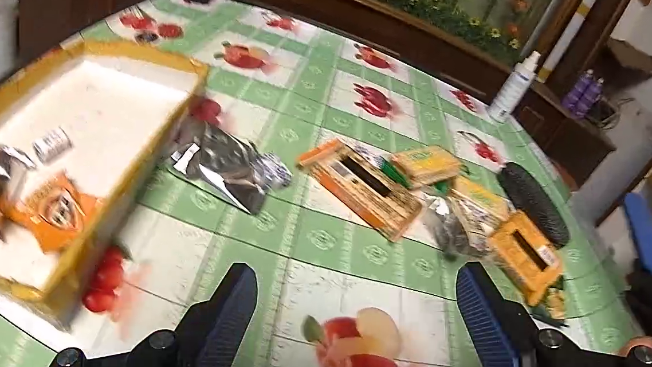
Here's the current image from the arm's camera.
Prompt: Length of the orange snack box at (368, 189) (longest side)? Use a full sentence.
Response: Based on the photo, the length of the orange snack box at (368, 189) is estimated at 11.8 cm.

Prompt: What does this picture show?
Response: A gripper reaches over a table with a fruit-patterned cloth, where packets, a dark oval case and a yellow-rimmed tray are laid out.

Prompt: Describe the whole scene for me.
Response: A table is covered with a green and white checked cloth printed with red fruit. A white tray with a yellow rim sits on the left with a few small items in it, while foil packets, orange and yellow packages and a dark oval case lie across the middle and right. A white bottle stands near the far edge, and two dark gripper fingers reach in from the bottom.

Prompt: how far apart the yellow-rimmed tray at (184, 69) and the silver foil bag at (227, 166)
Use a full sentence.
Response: Measured in 3D, the distance from the yellow-rimmed tray at (184, 69) to the silver foil bag at (227, 166) is 14.3 cm.

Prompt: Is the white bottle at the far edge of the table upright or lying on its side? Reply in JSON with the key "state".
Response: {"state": "upright"}

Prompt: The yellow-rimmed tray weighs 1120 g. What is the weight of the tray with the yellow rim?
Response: 1120 g

